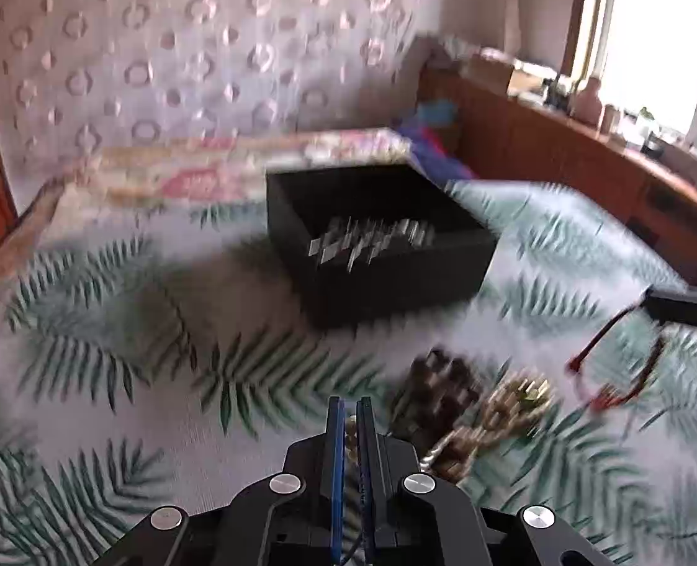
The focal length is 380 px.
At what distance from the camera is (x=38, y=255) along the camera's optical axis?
0.28 meters

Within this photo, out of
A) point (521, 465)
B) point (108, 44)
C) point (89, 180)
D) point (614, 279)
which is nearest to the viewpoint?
point (521, 465)

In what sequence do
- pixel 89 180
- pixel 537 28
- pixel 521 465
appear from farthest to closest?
1. pixel 537 28
2. pixel 89 180
3. pixel 521 465

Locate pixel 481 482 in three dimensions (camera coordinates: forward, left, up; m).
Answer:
(0.162, -0.066, -0.097)

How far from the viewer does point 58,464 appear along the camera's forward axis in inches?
5.55

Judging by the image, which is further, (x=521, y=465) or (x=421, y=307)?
(x=421, y=307)

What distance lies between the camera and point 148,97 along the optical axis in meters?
1.60

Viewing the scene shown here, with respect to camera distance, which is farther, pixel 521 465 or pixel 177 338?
pixel 177 338

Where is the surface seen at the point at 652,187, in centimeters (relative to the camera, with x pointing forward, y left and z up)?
(98.4, -104.8, 36.0)

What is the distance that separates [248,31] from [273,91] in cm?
37.8

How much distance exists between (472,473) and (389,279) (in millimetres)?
118

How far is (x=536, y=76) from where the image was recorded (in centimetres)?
150.8

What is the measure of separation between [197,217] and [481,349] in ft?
0.89

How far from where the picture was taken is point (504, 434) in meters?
0.18

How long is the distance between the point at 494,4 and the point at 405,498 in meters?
2.46

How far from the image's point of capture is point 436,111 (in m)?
1.80

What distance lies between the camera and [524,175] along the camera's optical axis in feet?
5.11

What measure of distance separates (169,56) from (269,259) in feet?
6.11

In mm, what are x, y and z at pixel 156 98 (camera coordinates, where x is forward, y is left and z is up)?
(1623, 977, 969)

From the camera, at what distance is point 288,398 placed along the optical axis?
0.19m

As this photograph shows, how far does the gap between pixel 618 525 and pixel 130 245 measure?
0.41 m

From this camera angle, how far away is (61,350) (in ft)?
0.65

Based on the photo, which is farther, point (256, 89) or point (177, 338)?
point (256, 89)
